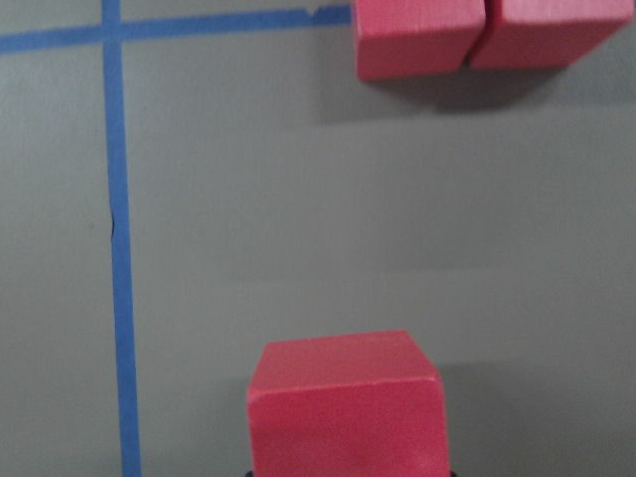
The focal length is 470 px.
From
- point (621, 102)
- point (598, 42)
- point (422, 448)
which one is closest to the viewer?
point (422, 448)

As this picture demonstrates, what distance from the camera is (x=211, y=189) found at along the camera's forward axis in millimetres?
238

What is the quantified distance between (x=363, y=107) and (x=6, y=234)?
7.76 inches

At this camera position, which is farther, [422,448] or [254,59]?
[254,59]

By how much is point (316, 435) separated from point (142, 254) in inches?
6.04

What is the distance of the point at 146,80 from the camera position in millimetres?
240

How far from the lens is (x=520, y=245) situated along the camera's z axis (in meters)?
0.229

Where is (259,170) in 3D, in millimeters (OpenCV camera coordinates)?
(-30, -34, 237)

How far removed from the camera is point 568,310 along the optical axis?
8.95 inches

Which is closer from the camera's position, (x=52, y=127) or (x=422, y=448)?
(x=422, y=448)

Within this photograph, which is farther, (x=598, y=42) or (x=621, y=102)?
(x=621, y=102)

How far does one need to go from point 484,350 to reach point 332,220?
99 mm

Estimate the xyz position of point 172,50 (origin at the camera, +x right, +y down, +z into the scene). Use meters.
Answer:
(-0.074, -0.096, 0.239)

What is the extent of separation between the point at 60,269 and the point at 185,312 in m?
0.070

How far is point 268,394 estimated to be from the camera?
0.124 metres

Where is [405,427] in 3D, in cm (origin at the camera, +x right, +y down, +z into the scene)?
(2.3, 5.0, 12.3)

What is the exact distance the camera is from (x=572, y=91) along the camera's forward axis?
8.93 inches

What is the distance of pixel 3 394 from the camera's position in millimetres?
245

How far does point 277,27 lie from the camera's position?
0.774 feet

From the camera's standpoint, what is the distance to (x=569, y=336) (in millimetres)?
227

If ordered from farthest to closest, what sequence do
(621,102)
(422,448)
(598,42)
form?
(621,102)
(598,42)
(422,448)

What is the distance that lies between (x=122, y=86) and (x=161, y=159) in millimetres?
43

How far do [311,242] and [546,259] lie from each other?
4.55 inches
